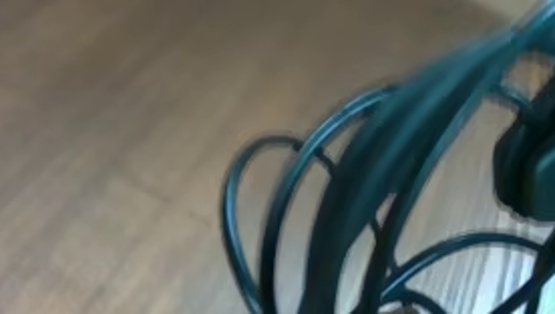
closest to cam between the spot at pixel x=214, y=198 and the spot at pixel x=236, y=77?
The spot at pixel x=214, y=198 is closer to the camera.
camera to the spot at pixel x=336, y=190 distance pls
107 millimeters or so.
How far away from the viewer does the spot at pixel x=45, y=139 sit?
Close to 577 millimeters.
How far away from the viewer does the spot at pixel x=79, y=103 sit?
608 millimeters, roughly.
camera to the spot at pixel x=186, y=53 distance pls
Estimated at 676 millimeters.
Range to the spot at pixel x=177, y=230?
It's 544 millimeters away.
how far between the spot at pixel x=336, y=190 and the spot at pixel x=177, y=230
About 450 millimeters, straight-line.
